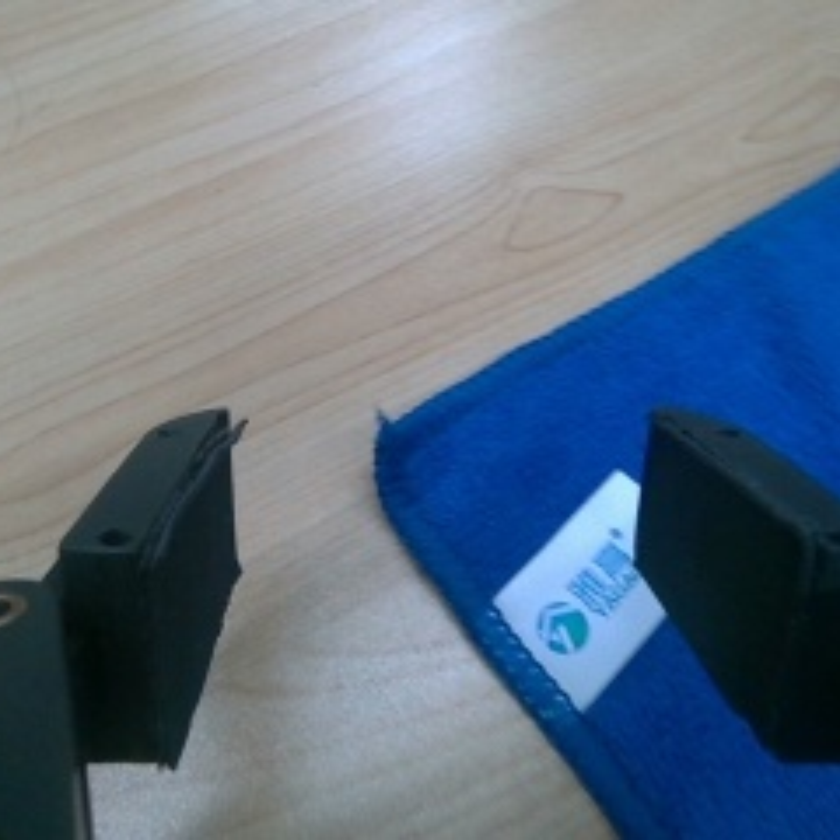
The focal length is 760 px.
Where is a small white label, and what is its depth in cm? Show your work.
Pixel: (582, 589)
Edges: (549, 541), (650, 638)
Size in pixels = √((650 - 549)² + (638 - 541)²) = 140 px
True size ≈ 2.2 cm
Depth = focal length · true size / size in pixels = 760 · 2.2 / 140 = 11.9 cm
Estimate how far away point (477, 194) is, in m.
0.169
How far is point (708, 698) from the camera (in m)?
0.116
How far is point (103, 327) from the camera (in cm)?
15.2
